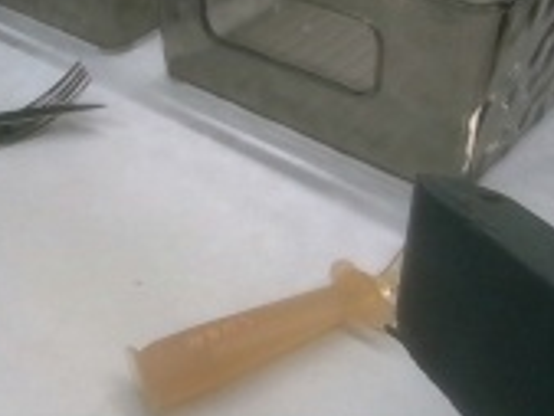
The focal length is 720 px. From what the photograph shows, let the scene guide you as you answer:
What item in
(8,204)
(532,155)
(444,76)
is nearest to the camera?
(444,76)

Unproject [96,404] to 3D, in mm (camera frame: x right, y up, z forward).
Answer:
(-53, -58, 206)

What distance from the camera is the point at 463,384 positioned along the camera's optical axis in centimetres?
9.6

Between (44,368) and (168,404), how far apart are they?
0.147ft

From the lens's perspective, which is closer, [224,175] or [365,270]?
[365,270]

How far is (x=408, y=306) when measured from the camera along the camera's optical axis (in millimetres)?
110

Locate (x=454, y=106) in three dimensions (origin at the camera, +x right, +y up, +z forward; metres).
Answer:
(0.056, 0.034, 0.248)

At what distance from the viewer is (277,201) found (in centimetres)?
27.2

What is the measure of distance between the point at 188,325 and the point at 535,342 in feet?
0.515

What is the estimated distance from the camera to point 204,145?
0.298 m

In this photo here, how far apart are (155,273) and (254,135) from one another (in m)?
0.085

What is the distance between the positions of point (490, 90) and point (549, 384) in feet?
0.583

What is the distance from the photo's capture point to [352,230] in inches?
10.27

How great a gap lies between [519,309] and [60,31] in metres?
0.338

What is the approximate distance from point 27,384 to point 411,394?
11.1 centimetres

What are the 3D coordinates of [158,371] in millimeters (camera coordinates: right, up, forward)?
(-33, -45, 196)

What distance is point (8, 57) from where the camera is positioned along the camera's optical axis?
35.5 centimetres

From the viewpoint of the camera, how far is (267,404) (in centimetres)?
20.9

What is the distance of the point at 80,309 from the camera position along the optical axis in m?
0.231

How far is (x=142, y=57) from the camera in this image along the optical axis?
351 millimetres

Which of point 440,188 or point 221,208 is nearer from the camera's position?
point 440,188

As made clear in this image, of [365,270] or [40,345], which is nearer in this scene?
[40,345]

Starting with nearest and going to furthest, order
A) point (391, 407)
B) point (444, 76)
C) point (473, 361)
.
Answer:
point (473, 361), point (391, 407), point (444, 76)
